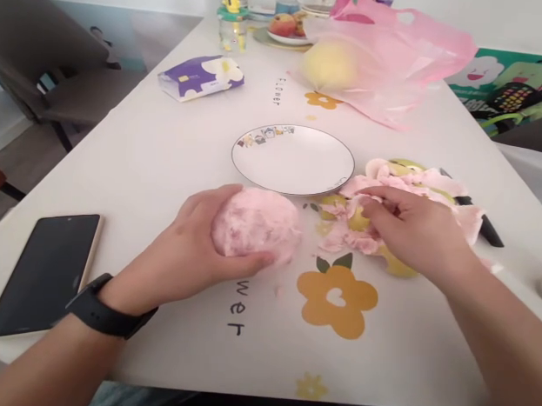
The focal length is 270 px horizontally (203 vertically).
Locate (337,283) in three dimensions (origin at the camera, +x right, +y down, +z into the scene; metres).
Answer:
(0.082, 0.127, 0.359)

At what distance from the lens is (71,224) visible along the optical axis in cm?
35.9

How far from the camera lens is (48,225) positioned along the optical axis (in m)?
0.35

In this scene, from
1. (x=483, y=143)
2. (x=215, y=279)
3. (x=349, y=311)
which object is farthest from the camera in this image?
(x=483, y=143)

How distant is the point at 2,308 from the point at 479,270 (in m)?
0.46

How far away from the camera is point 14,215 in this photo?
368 mm

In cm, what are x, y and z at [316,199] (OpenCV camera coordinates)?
(7.1, -0.9, 42.9)

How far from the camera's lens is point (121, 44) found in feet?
3.81

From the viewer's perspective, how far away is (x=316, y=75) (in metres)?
0.56

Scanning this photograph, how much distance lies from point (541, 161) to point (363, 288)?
74.2 cm

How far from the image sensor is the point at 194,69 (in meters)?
0.52

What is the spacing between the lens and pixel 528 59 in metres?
1.08

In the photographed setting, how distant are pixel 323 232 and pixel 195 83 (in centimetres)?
47.8

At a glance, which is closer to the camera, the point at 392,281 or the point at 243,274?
the point at 243,274

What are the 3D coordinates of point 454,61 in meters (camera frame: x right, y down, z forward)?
(0.320, -0.325, 0.424)

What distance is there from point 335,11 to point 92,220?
2.531ft

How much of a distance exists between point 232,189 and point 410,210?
18.1cm

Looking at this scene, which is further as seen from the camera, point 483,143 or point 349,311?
point 483,143

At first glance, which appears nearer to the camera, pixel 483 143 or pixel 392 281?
pixel 392 281

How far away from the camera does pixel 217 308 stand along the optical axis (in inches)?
12.97

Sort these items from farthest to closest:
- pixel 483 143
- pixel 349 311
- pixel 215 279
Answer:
pixel 483 143
pixel 349 311
pixel 215 279

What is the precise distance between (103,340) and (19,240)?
22.4cm

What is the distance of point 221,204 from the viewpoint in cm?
28.1
